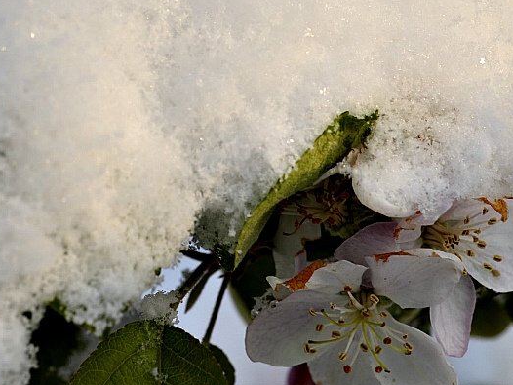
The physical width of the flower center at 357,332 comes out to 2 cm.
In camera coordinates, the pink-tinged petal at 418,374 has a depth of 26 cm.
